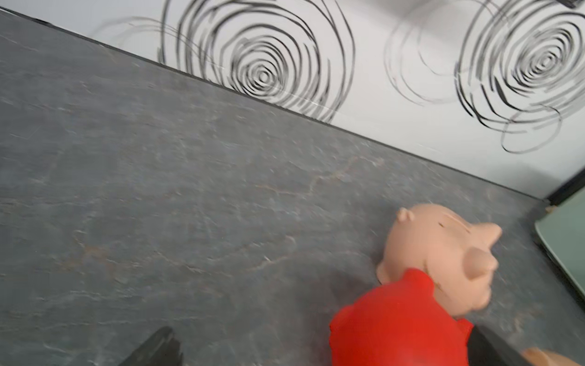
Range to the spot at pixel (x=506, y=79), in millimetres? That's 528 millimetres.
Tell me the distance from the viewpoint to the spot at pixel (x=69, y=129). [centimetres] Somewhere near 34.4 centimetres.
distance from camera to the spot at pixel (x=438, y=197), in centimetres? It's about 52.8 centimetres away.
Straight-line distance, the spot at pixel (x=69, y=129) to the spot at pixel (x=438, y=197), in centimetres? approx 52.7 centimetres
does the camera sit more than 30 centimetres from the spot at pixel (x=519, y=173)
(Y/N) Y.
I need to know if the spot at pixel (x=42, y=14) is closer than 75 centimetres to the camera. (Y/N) Y.
